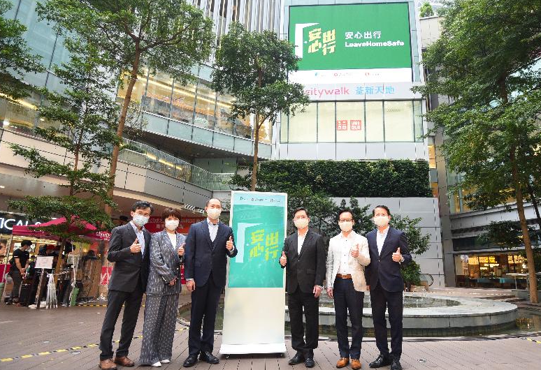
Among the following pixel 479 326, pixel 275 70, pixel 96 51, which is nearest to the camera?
pixel 479 326

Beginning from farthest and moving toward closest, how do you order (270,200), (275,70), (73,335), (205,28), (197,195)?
(197,195) → (275,70) → (205,28) → (73,335) → (270,200)

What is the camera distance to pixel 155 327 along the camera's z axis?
4.17 metres

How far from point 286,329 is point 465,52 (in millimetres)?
13228

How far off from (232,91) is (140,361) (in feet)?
49.4

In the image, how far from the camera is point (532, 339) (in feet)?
19.2

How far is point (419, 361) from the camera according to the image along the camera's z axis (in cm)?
442

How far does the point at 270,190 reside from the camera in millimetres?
20781

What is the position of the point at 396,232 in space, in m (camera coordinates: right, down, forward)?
(1.61, 0.61, 4.44)

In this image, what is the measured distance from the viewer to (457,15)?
14830 mm

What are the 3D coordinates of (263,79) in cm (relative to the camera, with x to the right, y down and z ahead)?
(-37, -530, 1748)

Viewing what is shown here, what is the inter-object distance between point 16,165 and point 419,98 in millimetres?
22229

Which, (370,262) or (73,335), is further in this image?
(73,335)

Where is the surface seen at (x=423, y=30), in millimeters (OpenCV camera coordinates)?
(13331, -13451, 30199)

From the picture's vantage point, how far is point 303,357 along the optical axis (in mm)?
4328

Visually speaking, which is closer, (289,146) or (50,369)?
(50,369)

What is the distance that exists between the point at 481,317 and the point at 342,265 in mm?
4744

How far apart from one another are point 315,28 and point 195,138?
1155cm

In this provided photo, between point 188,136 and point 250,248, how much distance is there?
20.3m

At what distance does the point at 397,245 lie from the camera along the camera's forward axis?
14.3 feet

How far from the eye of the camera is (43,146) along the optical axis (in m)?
14.0

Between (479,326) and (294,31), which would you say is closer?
(479,326)

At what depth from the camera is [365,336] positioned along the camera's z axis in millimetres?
6420
